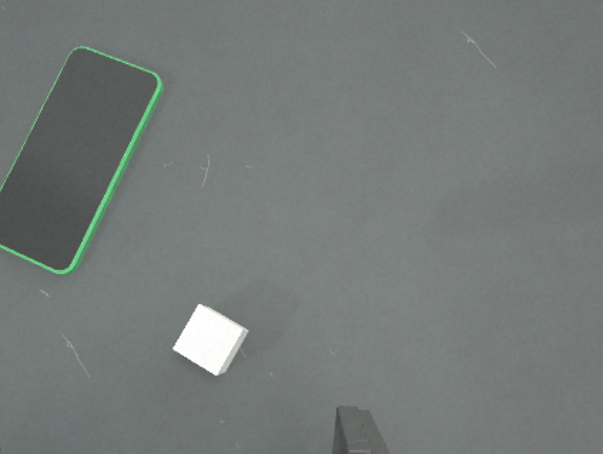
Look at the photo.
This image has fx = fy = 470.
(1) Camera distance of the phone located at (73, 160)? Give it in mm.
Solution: around 313 mm
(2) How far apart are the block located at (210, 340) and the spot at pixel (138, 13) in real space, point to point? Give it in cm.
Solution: around 24 cm
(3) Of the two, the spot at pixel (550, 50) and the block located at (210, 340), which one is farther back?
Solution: the spot at pixel (550, 50)
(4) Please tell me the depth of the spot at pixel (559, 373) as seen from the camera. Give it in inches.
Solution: around 11 in
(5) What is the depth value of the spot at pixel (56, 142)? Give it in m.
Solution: around 0.32 m
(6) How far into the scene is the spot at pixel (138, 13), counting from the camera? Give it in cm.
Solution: around 35 cm
